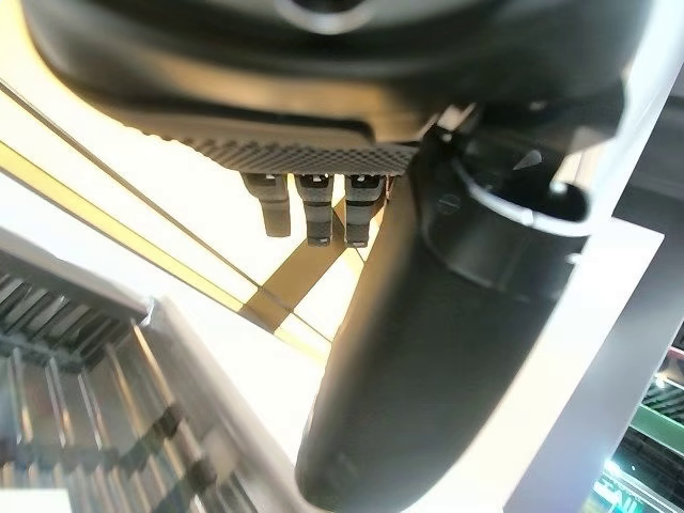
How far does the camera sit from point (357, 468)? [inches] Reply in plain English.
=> Point (357, 468) has a depth from the camera of 3.3 in.
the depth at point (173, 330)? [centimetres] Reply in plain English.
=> Looking through the camera, point (173, 330) is about 36.0 cm away.
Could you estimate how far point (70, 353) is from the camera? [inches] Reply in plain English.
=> The estimated depth of point (70, 353) from the camera is 12.4 in.
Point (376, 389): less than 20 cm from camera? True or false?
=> true
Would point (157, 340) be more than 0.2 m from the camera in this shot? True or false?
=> true
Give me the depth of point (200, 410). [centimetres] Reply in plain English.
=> From the lens, point (200, 410) is about 29.3 cm away.
